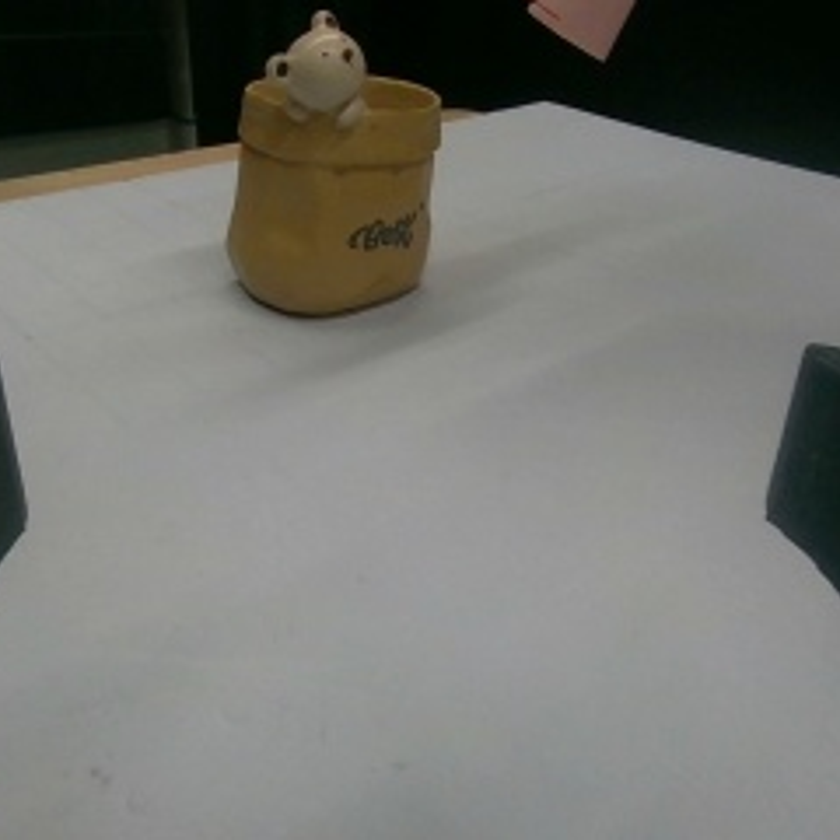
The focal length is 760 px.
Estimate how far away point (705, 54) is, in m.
0.726
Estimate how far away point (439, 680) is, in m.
0.164
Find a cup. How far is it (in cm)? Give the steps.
Position in the image: (334, 197)
Edge pixels: (321, 317), (340, 126)
Span in pixels = √((340 − 321)² + (317 − 126)²) = 192 px
Real span ≈ 7.1 cm
Distance = focal length × real span ÷ span in pixels = 760 × 7.1 ÷ 192 = 28.1 cm
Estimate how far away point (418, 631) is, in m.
0.175
